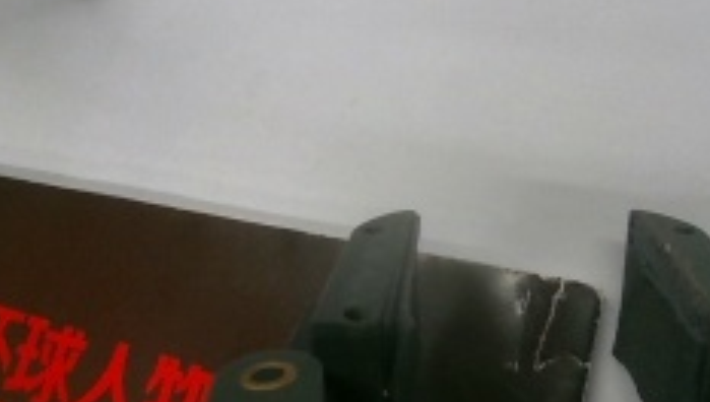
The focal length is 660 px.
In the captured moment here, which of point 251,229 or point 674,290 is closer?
point 674,290

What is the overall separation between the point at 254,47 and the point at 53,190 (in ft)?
0.187

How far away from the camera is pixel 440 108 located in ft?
0.435

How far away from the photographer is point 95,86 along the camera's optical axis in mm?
181

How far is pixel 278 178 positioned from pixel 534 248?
5.8 cm

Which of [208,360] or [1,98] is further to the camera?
[1,98]

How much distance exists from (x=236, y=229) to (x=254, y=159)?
31 mm

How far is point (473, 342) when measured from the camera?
0.112m

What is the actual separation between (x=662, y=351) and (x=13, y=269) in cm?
14.2

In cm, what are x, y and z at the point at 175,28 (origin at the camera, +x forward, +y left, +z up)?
(17.4, 4.3, 4.2)

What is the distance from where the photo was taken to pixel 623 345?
10.0cm

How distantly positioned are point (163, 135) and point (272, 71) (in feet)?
0.103

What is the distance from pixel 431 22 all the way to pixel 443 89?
1.6 centimetres

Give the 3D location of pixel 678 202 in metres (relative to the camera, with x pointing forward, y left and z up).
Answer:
(0.106, -0.055, 0.000)

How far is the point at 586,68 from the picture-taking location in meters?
0.120

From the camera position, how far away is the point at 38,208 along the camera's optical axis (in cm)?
16.6

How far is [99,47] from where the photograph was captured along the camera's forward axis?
18.5cm

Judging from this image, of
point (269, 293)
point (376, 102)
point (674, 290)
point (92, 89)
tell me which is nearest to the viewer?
point (674, 290)

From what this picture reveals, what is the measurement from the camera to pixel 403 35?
0.142 m

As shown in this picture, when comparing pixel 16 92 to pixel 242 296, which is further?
pixel 16 92

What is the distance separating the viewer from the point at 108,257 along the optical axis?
0.140 meters

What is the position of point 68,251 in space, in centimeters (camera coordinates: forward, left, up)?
(14.9, 5.9, -1.1)

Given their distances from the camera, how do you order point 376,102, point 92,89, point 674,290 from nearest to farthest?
1. point 674,290
2. point 376,102
3. point 92,89
